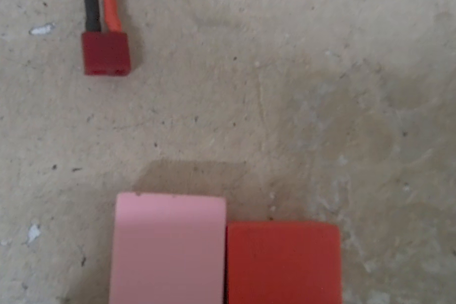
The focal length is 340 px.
If the dark red plug is the target, which direction of camera turn would worsen the aim, right or left? Answer: right
Ignoring the half of the frame that the dark red plug is missing from, which half remains to look at, left or right? Answer: left
